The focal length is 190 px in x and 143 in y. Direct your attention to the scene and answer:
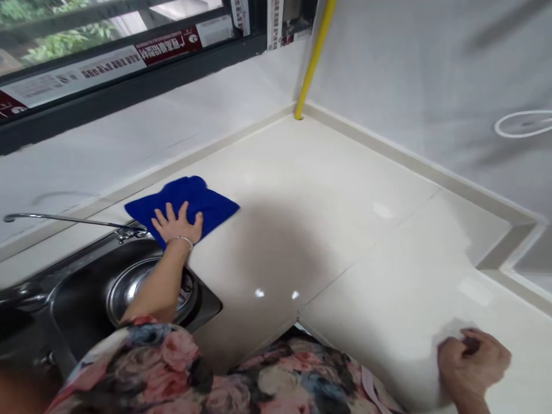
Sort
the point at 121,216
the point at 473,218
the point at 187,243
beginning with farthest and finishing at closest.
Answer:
the point at 473,218 → the point at 121,216 → the point at 187,243

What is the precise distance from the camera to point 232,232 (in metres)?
0.46

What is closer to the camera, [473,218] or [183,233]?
[183,233]

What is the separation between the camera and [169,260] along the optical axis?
36.9 centimetres

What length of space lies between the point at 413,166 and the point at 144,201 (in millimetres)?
781

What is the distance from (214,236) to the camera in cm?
46.1

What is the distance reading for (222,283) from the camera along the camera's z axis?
417 millimetres

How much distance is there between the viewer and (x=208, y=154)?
22.88 inches

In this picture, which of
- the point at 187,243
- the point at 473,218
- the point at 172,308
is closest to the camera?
the point at 172,308

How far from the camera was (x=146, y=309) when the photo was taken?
0.943 feet

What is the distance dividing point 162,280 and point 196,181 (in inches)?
13.33

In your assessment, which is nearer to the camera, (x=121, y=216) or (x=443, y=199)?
(x=121, y=216)

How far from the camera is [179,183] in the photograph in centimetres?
52.0

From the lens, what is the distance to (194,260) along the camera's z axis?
43.8 centimetres

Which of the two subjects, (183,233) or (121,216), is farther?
(121,216)

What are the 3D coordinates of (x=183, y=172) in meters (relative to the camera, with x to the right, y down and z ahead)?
(-0.273, -0.132, 0.537)

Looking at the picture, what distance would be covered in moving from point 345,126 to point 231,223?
1.761ft

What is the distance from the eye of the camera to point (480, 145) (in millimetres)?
445

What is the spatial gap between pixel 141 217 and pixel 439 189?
83.8cm

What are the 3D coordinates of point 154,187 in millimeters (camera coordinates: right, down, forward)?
(-344, -72, 509)

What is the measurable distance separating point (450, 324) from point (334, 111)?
0.76 meters

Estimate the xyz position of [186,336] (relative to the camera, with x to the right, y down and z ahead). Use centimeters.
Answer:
(-12.1, 22.9, 24.3)

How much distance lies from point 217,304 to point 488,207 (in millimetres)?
795
